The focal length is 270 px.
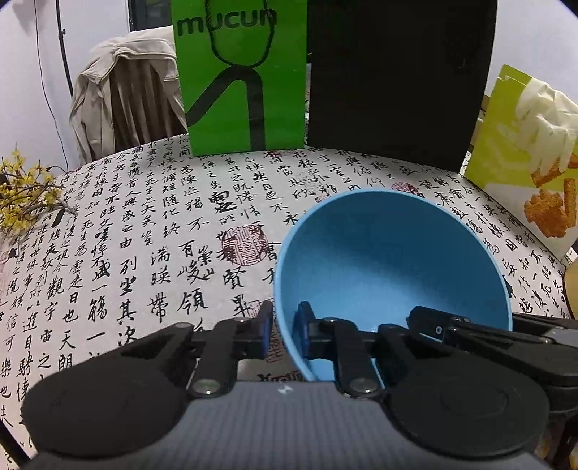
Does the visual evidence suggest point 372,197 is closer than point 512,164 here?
Yes

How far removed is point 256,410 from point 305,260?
127mm

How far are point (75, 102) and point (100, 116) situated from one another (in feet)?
0.431

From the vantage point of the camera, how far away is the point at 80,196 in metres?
0.330

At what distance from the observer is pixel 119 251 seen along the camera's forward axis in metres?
0.251

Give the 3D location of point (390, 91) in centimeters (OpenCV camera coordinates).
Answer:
(14.3, -20.5, 31.0)

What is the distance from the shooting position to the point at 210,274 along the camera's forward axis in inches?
9.15

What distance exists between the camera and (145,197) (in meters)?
0.317

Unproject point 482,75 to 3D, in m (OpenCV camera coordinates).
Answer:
(0.271, -0.228, 0.245)

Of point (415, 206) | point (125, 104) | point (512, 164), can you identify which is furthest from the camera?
point (125, 104)

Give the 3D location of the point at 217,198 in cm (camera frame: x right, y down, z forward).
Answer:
(-8.1, -5.0, 31.1)

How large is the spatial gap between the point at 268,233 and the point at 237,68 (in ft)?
0.735

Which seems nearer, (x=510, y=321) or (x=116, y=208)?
(x=510, y=321)

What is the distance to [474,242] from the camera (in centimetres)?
15.5

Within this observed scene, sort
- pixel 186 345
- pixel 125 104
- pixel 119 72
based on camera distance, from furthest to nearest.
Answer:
pixel 125 104 > pixel 119 72 > pixel 186 345

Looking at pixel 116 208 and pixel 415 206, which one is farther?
pixel 116 208

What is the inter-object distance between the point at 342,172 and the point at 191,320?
10.31 inches

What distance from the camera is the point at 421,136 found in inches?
13.55

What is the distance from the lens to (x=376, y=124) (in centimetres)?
35.2

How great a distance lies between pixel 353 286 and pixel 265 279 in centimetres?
7.6

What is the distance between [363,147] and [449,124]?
14.1 centimetres

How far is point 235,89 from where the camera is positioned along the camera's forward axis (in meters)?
0.320

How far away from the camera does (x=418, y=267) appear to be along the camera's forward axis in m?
0.191
